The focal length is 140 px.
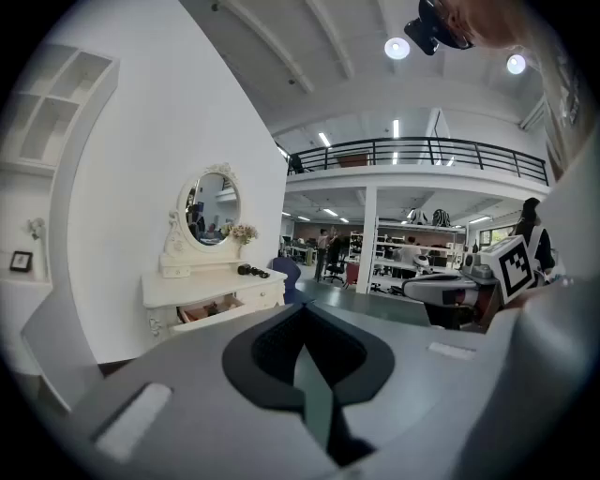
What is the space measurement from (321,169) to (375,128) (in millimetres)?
2697

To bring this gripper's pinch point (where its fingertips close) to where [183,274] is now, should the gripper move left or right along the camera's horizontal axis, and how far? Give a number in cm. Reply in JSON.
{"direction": "left", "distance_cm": 73.5}

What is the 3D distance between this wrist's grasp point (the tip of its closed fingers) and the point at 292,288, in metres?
1.659

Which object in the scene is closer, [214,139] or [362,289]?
[214,139]

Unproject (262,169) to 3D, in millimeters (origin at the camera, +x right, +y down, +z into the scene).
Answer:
(-397, -704, 1345)

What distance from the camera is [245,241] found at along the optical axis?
1.145m

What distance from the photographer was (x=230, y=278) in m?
0.888

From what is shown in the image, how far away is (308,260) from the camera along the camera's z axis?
5.880 meters

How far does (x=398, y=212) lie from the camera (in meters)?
4.187

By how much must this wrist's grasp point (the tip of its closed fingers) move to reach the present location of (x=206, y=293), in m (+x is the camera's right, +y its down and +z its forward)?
(-0.487, 0.233, 0.510)

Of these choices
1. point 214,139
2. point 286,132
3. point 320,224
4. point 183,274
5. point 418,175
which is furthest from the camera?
point 320,224

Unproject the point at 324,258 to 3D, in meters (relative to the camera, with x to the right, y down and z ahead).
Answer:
(0.769, 0.656, 4.489)

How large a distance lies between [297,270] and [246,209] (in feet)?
3.128

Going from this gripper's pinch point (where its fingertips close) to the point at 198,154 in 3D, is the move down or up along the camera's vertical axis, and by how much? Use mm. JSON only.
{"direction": "up", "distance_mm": 650}

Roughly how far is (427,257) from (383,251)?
1067mm

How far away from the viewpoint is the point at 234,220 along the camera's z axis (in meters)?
1.169

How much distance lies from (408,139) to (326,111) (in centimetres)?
251.0

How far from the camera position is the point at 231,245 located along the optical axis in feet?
3.711

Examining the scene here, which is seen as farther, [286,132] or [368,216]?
[286,132]

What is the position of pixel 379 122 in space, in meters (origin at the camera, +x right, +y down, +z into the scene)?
(2.507, -3.708, 3.462)

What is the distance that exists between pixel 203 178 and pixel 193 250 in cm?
53.1

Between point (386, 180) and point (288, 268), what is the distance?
2660 mm

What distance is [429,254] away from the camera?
2471 mm

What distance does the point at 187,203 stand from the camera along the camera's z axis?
80.9 cm

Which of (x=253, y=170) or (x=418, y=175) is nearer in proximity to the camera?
(x=253, y=170)

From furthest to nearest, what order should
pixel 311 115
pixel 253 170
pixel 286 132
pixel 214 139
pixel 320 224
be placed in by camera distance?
1. pixel 320 224
2. pixel 286 132
3. pixel 311 115
4. pixel 253 170
5. pixel 214 139

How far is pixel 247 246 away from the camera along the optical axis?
129.6 centimetres
